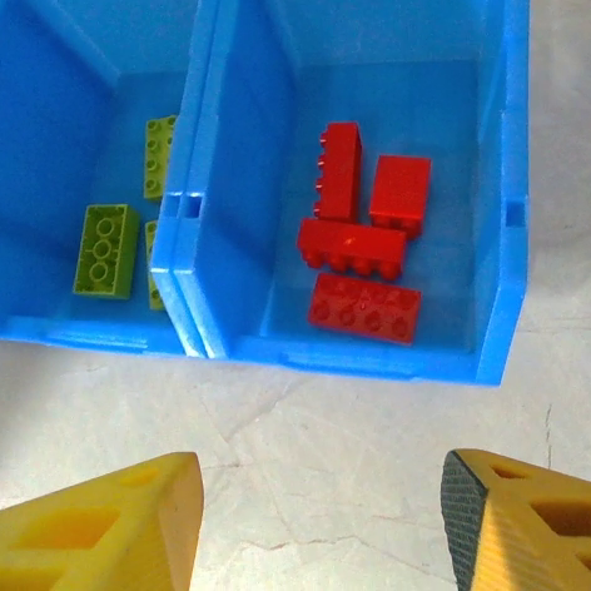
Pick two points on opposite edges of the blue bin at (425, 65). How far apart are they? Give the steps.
True span ~ 16.0 cm
Edges: (168, 184), (528, 186)
Span in pixels = sqrt((528 - 168)**2 + (186 - 184)**2) = 360 px
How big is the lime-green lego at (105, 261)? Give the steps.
True span ~ 6.5 cm
Edges: (101, 297), (113, 205)
Span in pixels = sqrt((113 - 101)**2 + (297 - 205)**2) = 93 px
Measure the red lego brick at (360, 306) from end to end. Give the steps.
True span ~ 6.3 cm
Edges: (312, 297), (416, 318)
Span in pixels = sqrt((416 - 312)**2 + (318 - 297)**2) = 106 px
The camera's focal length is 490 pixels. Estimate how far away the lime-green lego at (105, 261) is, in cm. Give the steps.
Distance = focal length * true span / span in pixels = 490 * 6.5 / 93 = 34.2 cm
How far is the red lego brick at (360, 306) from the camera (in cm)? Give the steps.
Distance = focal length * true span / span in pixels = 490 * 6.3 / 106 = 29.1 cm
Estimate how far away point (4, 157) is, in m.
0.297
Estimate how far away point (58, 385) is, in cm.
34.8
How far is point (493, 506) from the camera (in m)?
0.069
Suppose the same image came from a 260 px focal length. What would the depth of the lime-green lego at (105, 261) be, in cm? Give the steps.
Distance = focal length * true span / span in pixels = 260 * 6.5 / 93 = 18.2 cm
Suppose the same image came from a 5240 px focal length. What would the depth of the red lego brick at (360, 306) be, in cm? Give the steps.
Distance = focal length * true span / span in pixels = 5240 * 6.3 / 106 = 311.4 cm
